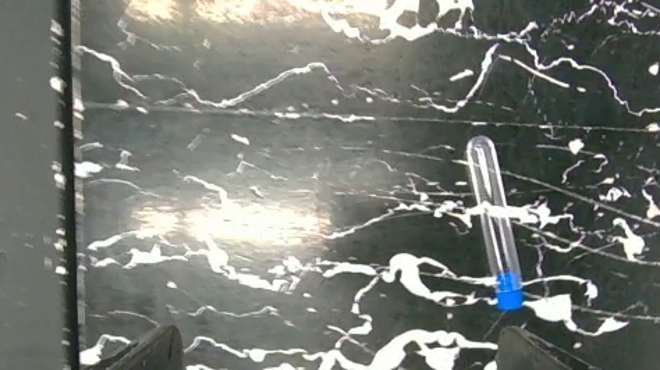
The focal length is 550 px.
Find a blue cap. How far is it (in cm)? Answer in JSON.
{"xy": [510, 295], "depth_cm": 26.6}
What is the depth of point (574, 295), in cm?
27.2
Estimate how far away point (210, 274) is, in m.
0.292
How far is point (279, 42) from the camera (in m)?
0.271
